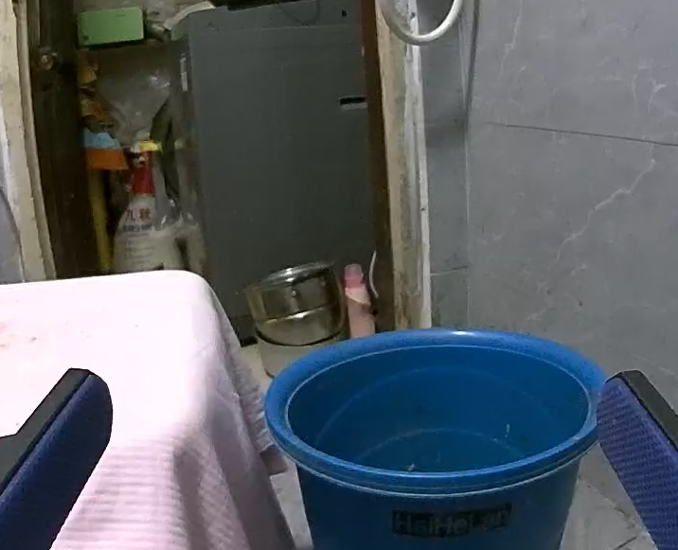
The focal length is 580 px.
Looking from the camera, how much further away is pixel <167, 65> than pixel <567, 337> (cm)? About 111.1 cm further away.
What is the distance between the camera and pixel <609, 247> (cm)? Around 76.1 cm.
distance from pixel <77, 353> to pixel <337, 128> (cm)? That's roughly 113.7 cm.
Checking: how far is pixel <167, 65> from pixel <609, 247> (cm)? Just about 177.0 cm.
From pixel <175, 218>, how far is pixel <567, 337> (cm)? Close to 138.8 cm.
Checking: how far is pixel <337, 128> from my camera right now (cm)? That's 142.5 cm.
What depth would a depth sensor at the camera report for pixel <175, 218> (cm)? I'd say 189.5 cm.
